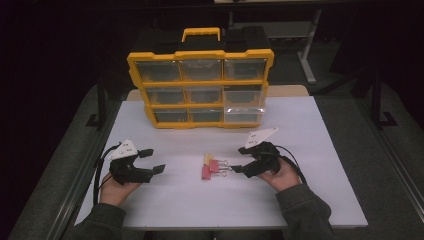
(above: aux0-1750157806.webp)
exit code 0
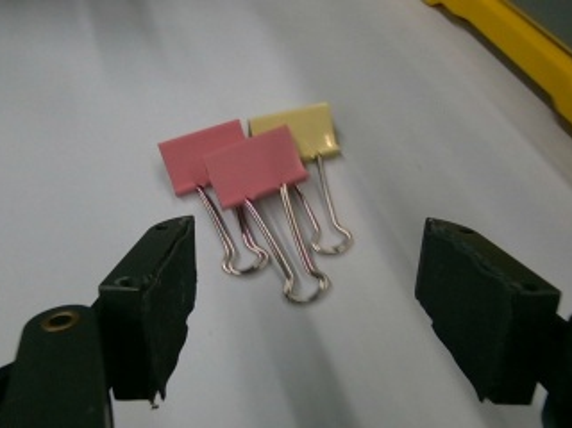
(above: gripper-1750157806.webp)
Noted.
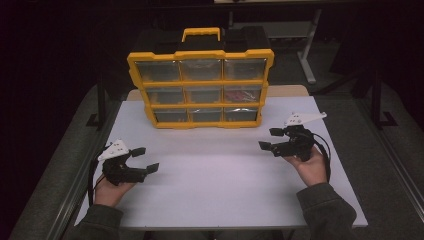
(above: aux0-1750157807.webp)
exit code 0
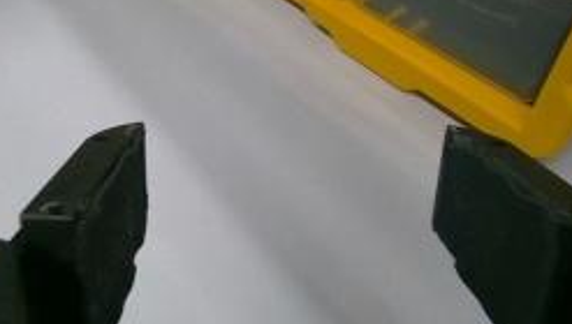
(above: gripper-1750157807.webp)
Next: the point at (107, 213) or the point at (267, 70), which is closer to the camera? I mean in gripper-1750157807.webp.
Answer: The point at (107, 213)
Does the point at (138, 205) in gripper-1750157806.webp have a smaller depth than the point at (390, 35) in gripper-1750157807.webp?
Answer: Yes
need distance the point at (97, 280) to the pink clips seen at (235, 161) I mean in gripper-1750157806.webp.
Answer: ~3.3 inches
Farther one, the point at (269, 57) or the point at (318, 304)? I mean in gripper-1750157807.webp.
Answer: The point at (269, 57)
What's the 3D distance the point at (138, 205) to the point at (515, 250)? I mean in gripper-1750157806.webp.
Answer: ~7.1 inches
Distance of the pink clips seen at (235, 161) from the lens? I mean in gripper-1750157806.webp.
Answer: ~6.9 inches
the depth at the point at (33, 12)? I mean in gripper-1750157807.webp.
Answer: ~13.1 inches
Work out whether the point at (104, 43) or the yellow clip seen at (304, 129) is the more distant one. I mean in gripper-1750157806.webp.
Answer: The point at (104, 43)
